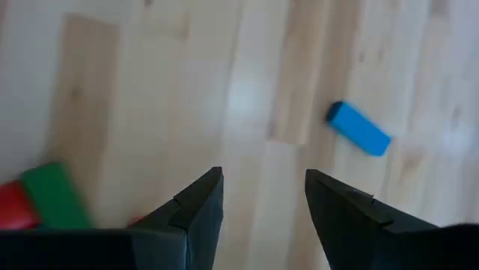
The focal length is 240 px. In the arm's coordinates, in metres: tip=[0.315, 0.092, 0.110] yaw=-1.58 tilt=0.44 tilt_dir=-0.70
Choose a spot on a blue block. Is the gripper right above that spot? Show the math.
Blue block: at (346, 120)
Going straight down, the gripper lands at: (217, 153)
Error right in the picture ~ 0.131 m
Error up in the picture ~ 0.032 m
Picture right, in the arm's axes = (cos(yaw), sin(yaw)) = (cos(-1.58), sin(-1.58)) = (-0.009, -1.000)
Picture up, in the arm's axes = (-sin(yaw), cos(yaw)) = (1.000, -0.009)
Move = error right * picture right + error up * picture up = 0.131 * (-0.009, -1.000) + 0.032 * (1.000, -0.009) = (0.031, -0.131) m
Target = tip + move = (0.315, 0.092) + (0.031, -0.131) = (0.346, -0.039) m
Distance to move = sqrt(0.031**2 + (-0.131)**2) = 0.135 m
Lined up (within 0.02 m)? 0.135 >= 0.02, so no
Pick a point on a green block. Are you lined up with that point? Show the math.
Green block: at (49, 187)
Going straight down, the gripper lands at: (217, 153)
Error right in the picture ~ -0.125 m
Error up in the picture ~ -0.019 m
Picture right, in the arm's axes = (cos(yaw), sin(yaw)) = (cos(-1.58), sin(-1.58)) = (-0.009, -1.000)
Picture up, in the arm's axes = (-sin(yaw), cos(yaw)) = (1.000, -0.009)
Move = error right * picture right + error up * picture up = -0.125 * (-0.009, -1.000) + (-0.019) * (1.000, -0.009) = (-0.018, 0.125) m
Target = tip + move = (0.315, 0.092) + (-0.018, 0.125) = (0.297, 0.217) m
Distance to move = sqrt((-0.018)**2 + 0.125**2) = 0.126 m
Lined up (within 0.02 m)? 0.126 >= 0.02, so no
